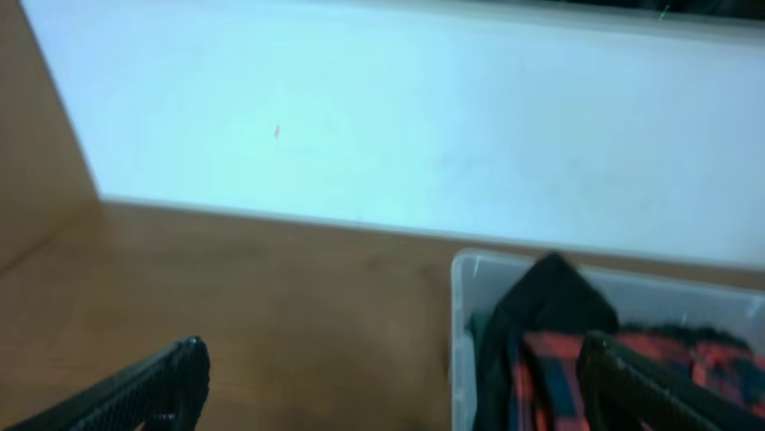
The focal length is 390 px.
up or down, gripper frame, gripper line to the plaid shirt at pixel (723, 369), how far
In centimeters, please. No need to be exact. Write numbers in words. down by twenty centimetres
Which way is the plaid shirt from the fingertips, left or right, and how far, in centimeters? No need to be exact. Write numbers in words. right by thirty-one centimetres
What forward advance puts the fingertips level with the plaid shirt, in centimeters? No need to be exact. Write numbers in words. eighteen centimetres
